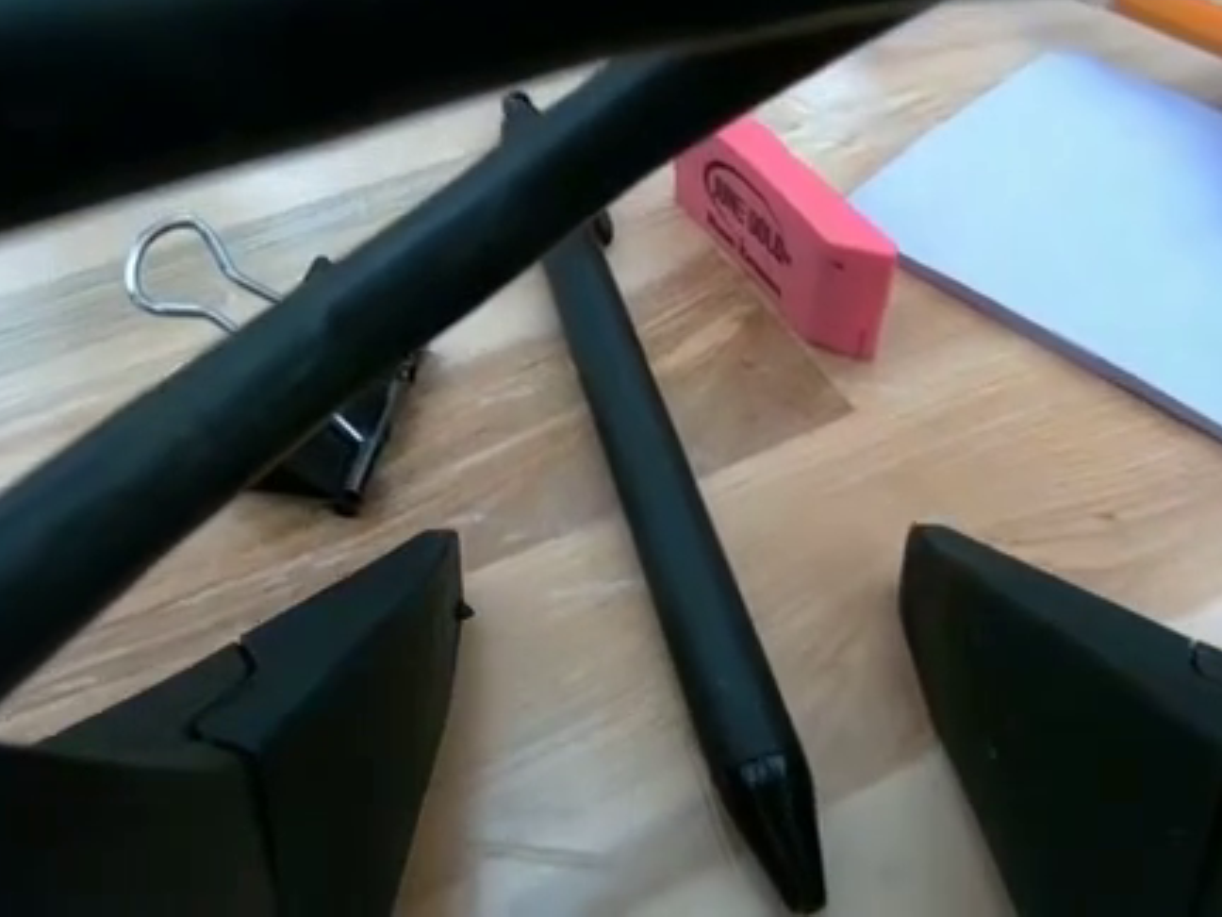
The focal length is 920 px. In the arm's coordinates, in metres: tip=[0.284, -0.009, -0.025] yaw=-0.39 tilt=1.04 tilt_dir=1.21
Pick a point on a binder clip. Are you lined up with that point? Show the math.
Binder clip: at (326, 474)
Where the gripper would land, going straight down: (690, 577)
Error right in the image: about -0.045 m
Error up in the image: about 0.014 m
Image right, in the arm's axes = (cos(yaw), sin(yaw)) = (cos(-0.39), sin(-0.39)) = (0.925, -0.380)
Image up, in the arm's axes = (-sin(yaw), cos(yaw)) = (0.380, 0.925)
Move = error right * image right + error up * image up = -0.045 * (0.925, -0.380) + 0.014 * (0.380, 0.925) = (-0.036, 0.030) m
New position = tip + move = (0.284, -0.009) + (-0.036, 0.030) = (0.248, 0.021) m
Length of the move = sqrt((-0.036)^2 + 0.030^2) = 0.047 m
Lined up (within 0.02 m)? 0.047 >= 0.02, so no
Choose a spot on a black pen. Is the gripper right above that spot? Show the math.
Black pen: at (748, 737)
Where the gripper would land, going straight down: (690, 577)
Error right in the image: about 0.004 m
Error up in the image: about -0.021 m
Image right, in the arm's axes = (cos(yaw), sin(yaw)) = (cos(-0.39), sin(-0.39)) = (0.925, -0.380)
Image up, in the arm's axes = (-sin(yaw), cos(yaw)) = (0.380, 0.925)
Move = error right * image right + error up * image up = 0.004 * (0.925, -0.380) + (-0.021) * (0.380, 0.925) = (-0.004, -0.021) m
New position = tip + move = (0.284, -0.009) + (-0.004, -0.021) = (0.280, -0.030) m
Length of the move = sqrt((-0.004)^2 + (-0.021)^2) = 0.021 m
Lined up (within 0.02 m)? 0.021 >= 0.02, so no
